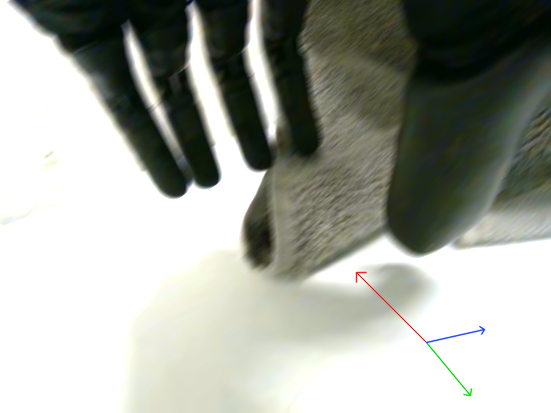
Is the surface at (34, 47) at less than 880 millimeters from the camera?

Yes

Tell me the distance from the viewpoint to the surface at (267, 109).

Somewhere near 900 millimeters.

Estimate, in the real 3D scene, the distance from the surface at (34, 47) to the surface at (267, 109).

Looks like 525 millimeters.

